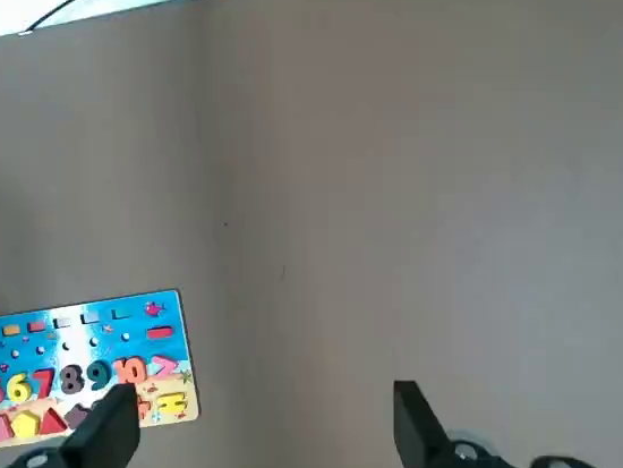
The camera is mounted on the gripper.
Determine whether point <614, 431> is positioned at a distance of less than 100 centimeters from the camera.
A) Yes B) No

A)

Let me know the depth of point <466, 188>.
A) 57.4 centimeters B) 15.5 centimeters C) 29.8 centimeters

A)

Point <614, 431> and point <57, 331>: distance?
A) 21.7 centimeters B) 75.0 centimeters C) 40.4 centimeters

B)

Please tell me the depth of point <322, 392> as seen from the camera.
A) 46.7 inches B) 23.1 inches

B)

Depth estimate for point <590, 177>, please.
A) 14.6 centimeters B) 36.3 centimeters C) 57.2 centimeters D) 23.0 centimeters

C)

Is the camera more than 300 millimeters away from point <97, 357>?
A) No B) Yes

B)

